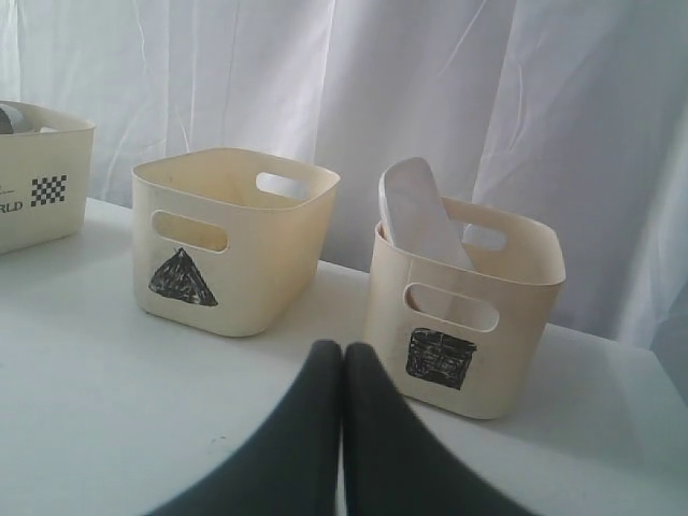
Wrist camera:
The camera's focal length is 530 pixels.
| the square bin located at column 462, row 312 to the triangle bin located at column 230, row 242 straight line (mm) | 224 |
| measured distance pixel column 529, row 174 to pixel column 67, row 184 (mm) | 612 |
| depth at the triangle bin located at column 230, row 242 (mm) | 504 |
